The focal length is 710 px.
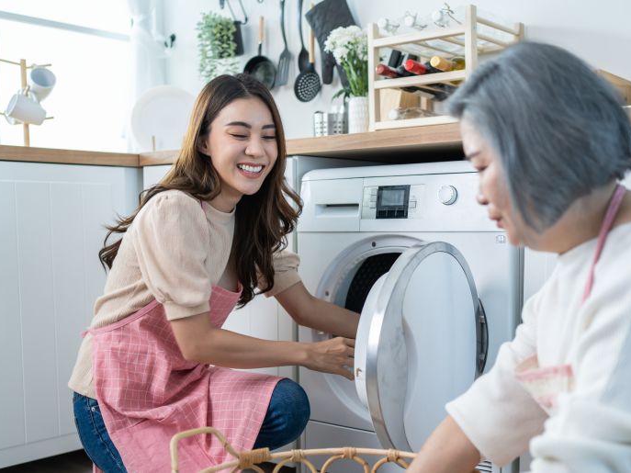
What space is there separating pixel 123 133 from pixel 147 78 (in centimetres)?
27

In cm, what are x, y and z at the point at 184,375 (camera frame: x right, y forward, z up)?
(-29, 162, -31)

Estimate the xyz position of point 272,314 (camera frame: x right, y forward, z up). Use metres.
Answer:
(-0.12, 1.98, -0.21)

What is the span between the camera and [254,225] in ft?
5.50

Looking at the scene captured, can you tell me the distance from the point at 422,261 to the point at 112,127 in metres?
2.44

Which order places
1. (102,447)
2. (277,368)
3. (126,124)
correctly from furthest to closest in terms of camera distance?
(126,124) → (277,368) → (102,447)

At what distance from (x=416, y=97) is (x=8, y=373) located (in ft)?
4.56

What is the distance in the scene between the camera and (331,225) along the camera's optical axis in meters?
1.81

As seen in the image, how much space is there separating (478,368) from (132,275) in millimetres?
787

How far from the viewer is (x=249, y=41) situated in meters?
2.89

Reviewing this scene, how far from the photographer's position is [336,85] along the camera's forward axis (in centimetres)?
261

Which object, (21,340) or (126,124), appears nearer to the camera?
(21,340)

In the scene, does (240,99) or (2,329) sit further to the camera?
(2,329)

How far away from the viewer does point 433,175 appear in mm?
1610

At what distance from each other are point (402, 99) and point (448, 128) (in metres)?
0.47

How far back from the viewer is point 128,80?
130 inches

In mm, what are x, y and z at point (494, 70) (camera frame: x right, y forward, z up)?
(181, 712, 168)

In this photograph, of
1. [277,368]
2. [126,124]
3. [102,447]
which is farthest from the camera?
[126,124]

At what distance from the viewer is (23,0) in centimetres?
314

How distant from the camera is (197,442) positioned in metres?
1.49

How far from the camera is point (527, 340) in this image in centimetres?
88

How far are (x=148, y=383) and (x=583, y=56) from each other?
1466 mm
